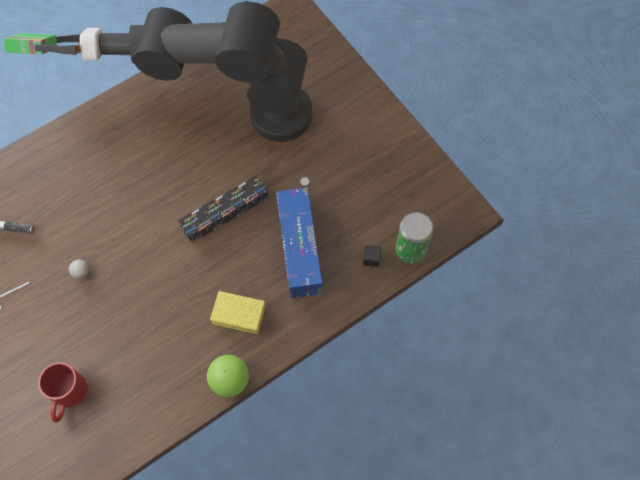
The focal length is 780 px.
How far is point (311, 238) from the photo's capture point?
159.5 cm

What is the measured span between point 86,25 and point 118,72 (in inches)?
9.50

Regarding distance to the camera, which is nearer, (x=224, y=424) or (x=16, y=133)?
(x=224, y=424)

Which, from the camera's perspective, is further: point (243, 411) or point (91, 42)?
point (243, 411)

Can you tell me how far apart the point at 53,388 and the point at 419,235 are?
78.2cm

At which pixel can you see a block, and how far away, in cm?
(372,256), 161.5 cm

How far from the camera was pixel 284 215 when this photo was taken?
1615mm

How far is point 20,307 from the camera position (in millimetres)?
1614

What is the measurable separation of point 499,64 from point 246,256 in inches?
57.26

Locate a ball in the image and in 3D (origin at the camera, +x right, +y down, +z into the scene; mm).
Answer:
(78, 269), at (-495, 60, 1605)

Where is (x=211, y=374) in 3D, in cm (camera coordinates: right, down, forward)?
(-20.7, 25.6, 149.0)

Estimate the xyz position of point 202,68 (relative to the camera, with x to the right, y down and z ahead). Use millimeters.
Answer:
(-276, -403, 1841)

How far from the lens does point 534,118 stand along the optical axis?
2.618 m

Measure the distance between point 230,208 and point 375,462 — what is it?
935 mm

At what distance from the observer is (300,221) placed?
1.610 meters

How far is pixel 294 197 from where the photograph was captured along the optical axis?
1.631 metres

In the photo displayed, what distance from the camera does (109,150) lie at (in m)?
1.756

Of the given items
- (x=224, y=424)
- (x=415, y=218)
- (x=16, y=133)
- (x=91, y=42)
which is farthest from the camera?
(x=16, y=133)

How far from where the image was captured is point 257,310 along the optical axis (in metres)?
1.567
